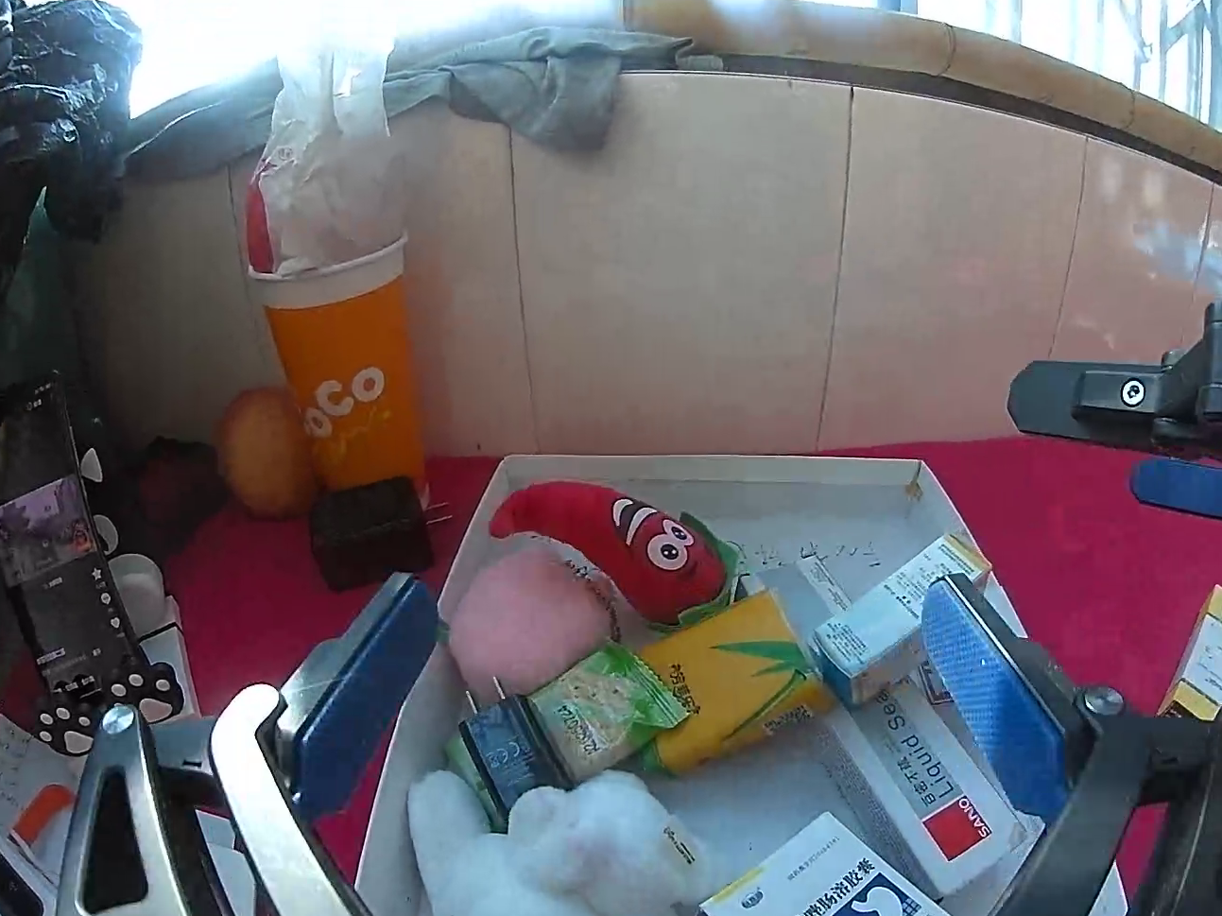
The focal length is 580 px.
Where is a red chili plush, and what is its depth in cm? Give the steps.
Location: (629, 536)
Edge pixels: (522, 489), (719, 597)
Span in the image = sqrt((719 - 522)**2 + (597 - 489)**2) = 225 px
Physical span ~ 9.8 cm
Depth = focal length * physical span / span in the image = 580 * 9.8 / 225 = 25.3 cm
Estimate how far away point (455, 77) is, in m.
0.271
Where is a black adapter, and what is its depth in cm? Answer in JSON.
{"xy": [370, 531], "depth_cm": 26.6}
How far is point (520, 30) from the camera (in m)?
0.281
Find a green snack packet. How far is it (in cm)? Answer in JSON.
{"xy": [606, 711], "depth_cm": 19.8}
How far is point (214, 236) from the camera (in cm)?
28.4
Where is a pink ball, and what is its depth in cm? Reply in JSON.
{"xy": [525, 630], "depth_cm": 22.0}
